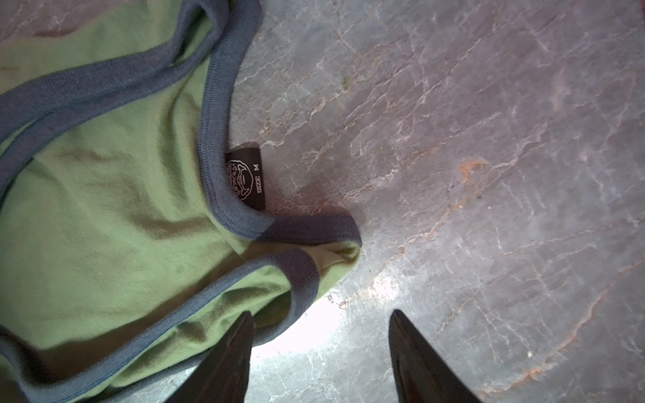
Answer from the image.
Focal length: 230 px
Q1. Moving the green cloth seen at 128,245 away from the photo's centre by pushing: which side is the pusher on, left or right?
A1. Right.

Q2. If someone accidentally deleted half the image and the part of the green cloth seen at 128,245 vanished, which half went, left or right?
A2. Left.

